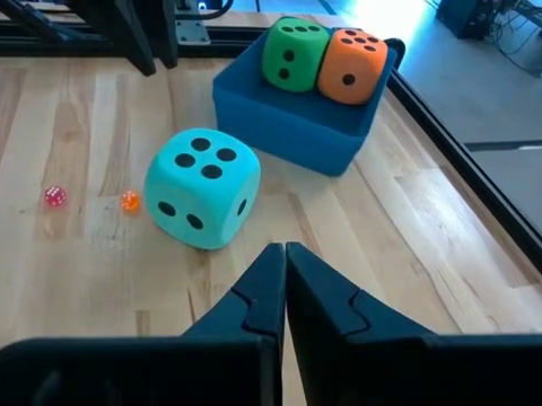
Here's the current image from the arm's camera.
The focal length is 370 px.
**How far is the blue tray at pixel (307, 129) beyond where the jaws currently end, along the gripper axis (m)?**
0.299 m.

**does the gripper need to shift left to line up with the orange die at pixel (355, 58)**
No.

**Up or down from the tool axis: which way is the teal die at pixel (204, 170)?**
Down.

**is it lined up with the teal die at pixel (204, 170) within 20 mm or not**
No.

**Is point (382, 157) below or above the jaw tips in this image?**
Above.

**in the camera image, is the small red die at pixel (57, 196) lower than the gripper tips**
No.

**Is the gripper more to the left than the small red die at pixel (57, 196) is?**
No.

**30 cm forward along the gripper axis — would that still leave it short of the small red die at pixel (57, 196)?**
No.

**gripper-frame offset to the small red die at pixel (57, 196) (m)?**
0.204 m left, 0.065 m down and 0.237 m forward.

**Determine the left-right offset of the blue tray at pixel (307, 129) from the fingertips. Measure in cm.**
4.3 cm right.

